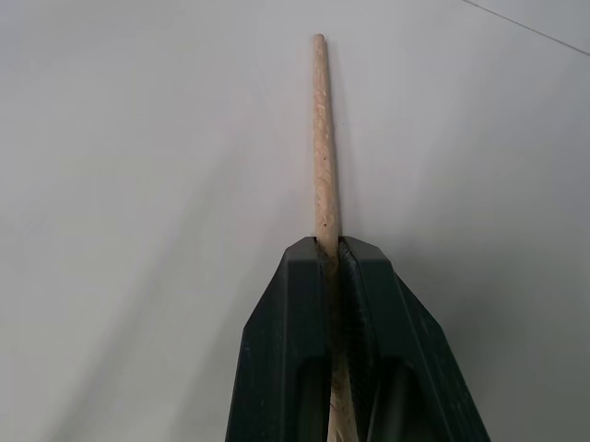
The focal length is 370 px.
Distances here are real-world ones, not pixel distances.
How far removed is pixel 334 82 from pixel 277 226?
57mm

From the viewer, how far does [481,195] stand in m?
0.109

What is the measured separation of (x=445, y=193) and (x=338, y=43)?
70 mm

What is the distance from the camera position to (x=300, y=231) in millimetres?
104

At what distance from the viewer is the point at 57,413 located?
87 millimetres

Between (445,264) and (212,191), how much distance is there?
0.070 meters

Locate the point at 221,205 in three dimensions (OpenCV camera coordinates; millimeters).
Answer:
(-22, -5, 108)

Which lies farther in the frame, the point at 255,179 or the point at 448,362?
the point at 255,179

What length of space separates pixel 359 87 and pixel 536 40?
0.262 ft

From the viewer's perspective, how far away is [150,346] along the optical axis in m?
0.093

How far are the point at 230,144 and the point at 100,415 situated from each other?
0.082 m

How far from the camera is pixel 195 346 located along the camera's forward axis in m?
0.093

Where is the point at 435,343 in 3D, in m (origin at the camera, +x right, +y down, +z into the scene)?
(0.024, 0.021, 0.062)

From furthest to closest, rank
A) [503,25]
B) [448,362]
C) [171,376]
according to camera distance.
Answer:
[503,25] → [171,376] → [448,362]

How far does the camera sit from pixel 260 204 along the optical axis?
0.108m

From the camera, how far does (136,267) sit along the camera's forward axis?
0.102 m

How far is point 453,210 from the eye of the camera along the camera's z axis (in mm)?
107

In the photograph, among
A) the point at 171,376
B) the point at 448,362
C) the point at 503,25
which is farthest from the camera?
the point at 503,25

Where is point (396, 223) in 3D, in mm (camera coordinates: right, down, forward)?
(29, 0, 104)

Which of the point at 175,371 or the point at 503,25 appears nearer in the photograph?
the point at 175,371

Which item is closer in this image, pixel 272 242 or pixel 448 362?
pixel 448 362

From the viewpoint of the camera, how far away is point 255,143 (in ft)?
0.382

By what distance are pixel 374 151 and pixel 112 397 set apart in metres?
0.098
